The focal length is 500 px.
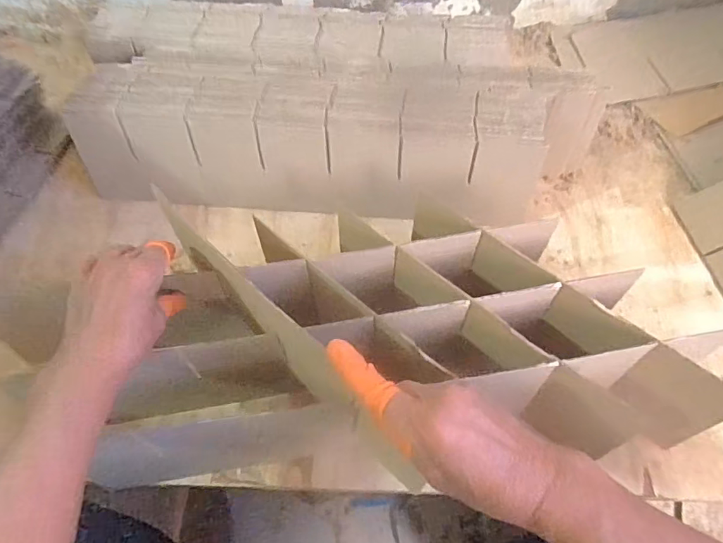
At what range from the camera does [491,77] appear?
59.0 cm

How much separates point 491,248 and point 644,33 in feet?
1.97

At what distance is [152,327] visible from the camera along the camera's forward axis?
375 millimetres

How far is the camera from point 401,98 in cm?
57.6

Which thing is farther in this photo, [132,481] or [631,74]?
[631,74]

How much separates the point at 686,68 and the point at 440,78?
0.42 m

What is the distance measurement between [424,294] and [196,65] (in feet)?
1.33

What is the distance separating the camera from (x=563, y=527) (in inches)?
10.91

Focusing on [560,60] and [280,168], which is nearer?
[280,168]

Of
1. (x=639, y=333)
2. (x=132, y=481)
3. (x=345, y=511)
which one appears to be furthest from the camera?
(x=345, y=511)

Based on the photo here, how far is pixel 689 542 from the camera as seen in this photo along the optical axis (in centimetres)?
26.3

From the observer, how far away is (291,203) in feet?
2.15

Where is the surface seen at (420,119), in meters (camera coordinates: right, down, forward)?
(0.064, -0.169, 0.556)

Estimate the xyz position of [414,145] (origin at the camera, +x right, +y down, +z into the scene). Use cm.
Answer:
(5.9, -13.9, 55.4)

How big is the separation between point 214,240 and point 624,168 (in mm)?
552

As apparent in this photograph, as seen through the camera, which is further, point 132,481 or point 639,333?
point 132,481

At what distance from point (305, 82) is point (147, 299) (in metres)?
0.34

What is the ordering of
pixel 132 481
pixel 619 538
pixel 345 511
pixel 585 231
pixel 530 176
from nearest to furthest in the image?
pixel 619 538 → pixel 132 481 → pixel 530 176 → pixel 585 231 → pixel 345 511

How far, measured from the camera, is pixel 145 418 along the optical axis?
48.4 centimetres

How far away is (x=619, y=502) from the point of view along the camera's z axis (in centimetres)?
28.1

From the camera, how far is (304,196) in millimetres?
647

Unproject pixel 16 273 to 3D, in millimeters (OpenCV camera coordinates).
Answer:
(-418, 2, 589)

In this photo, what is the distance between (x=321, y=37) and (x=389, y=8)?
0.25 m
